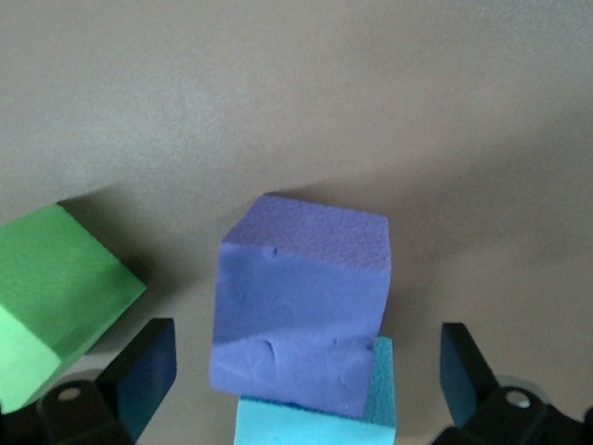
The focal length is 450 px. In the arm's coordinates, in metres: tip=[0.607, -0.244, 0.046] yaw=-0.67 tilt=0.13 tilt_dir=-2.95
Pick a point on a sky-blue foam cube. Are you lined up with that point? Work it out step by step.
Sky-blue foam cube: at (317, 421)
Spot straight below the gripper: (308, 345)
Offset right in the image ≈ 0.003 m
Offset up in the image ≈ -0.027 m
Image right, in the arm's axes = (cos(yaw), sin(yaw)) = (cos(-0.67), sin(-0.67)) = (0.784, -0.621)
Image up, in the arm's axes = (-sin(yaw), cos(yaw)) = (0.621, 0.784)
Move = offset right × image right + offset up × image up = 0.003 × (0.784, -0.621) + (-0.027) × (0.621, 0.784) = (-0.014, -0.023) m
Goal = tip + move = (0.607, -0.244) + (-0.014, -0.023) = (0.593, -0.267) m
Distance to move = √((-0.014)² + (-0.023)²) = 0.027 m
Lined up (within 0.02 m)? 0.027 ≥ 0.02, so no
